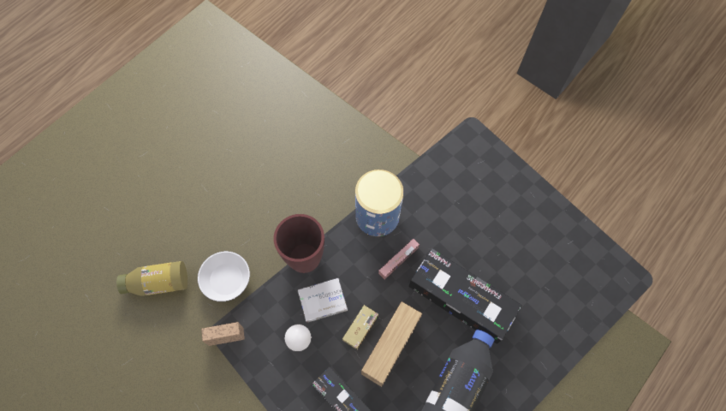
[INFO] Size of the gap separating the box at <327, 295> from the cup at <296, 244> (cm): 2.4
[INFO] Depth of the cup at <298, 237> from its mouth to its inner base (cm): 9.5
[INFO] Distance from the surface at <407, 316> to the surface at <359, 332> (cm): 8.2
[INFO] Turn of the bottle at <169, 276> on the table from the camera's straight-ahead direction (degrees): 80
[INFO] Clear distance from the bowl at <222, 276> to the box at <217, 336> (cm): 4.2
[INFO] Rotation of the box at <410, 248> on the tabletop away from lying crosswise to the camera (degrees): 44
